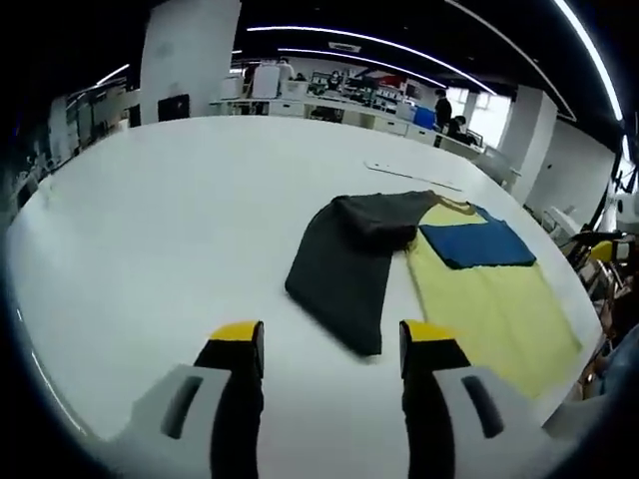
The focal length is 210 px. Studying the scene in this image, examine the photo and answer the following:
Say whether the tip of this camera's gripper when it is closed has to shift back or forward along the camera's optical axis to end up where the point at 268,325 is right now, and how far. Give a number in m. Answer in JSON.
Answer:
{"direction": "forward", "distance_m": 0.033}

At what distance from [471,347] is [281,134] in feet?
2.428

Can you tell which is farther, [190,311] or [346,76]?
[346,76]

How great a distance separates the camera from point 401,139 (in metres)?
0.902

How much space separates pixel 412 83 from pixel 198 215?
673.5 cm

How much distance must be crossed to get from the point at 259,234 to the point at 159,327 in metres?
0.159

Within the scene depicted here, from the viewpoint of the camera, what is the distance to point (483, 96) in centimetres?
352.4

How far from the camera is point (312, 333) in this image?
159 mm

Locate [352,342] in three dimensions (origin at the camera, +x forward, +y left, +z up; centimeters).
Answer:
(15.5, -1.9, -8.6)

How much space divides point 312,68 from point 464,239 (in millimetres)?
6452

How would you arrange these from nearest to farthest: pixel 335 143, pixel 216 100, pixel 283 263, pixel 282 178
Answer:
1. pixel 283 263
2. pixel 282 178
3. pixel 335 143
4. pixel 216 100

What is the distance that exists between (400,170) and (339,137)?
0.981ft

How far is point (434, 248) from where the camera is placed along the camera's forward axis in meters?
0.264

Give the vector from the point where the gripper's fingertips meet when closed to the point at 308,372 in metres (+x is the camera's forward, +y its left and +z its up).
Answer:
(0.008, 0.013, -0.050)

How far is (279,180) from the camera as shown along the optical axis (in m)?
0.373

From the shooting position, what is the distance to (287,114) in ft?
6.426

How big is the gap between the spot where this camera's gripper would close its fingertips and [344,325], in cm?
4.9

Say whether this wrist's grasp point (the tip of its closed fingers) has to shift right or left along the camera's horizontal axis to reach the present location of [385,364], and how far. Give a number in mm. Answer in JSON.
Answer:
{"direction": "right", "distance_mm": 49}

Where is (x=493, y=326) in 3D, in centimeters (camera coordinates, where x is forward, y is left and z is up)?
(17.4, -19.4, -10.7)

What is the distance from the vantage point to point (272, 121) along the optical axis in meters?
0.816

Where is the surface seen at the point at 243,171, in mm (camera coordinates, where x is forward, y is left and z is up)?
(391, 175, 133)

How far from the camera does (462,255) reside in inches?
10.28

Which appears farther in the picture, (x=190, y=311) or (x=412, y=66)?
(x=412, y=66)

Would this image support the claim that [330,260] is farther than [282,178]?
No

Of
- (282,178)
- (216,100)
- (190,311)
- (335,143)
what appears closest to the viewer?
(190,311)

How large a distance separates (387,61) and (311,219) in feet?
21.554

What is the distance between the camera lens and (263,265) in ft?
0.683
